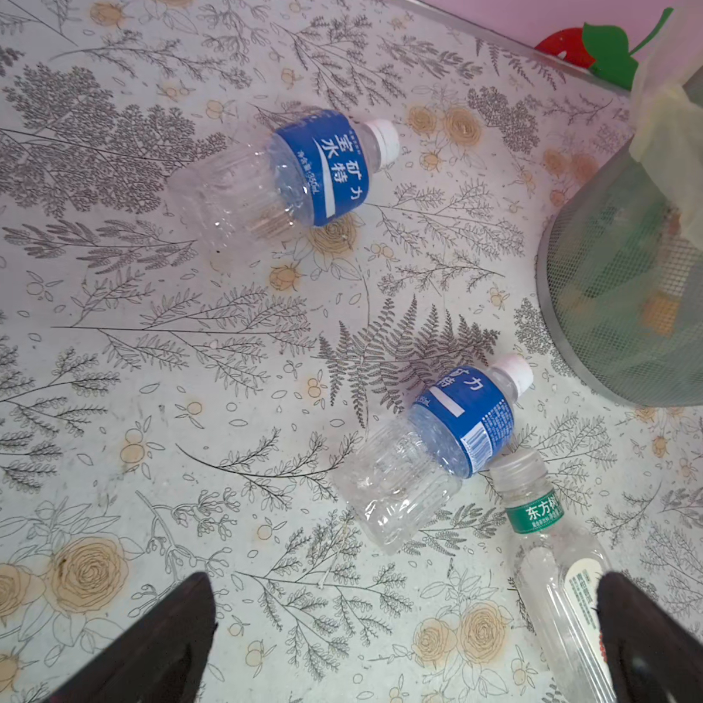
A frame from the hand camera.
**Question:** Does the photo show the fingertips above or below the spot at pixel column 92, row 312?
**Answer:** below

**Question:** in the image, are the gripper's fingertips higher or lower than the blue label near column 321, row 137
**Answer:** lower

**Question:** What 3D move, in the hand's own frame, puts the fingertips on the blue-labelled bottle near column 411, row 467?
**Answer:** 0.2 inches to the right, then 4.3 inches down, then 6.9 inches forward

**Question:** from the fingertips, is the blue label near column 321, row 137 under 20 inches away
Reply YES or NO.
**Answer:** YES

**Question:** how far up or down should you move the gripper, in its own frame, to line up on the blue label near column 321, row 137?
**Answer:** 3.9 inches up

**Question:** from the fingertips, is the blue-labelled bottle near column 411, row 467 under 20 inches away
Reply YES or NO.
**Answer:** YES

